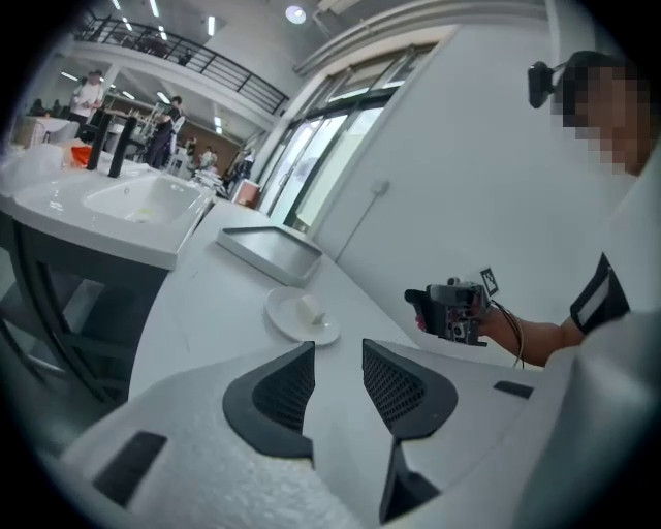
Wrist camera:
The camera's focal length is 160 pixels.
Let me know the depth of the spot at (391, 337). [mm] around 414 millimeters
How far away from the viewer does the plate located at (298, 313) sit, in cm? around 29.5 centimeters
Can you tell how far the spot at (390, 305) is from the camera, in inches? around 27.3 inches
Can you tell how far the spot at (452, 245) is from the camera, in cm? around 57.0 centimeters
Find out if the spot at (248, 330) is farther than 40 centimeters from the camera nope
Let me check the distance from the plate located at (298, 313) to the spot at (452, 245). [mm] around 661 millimeters
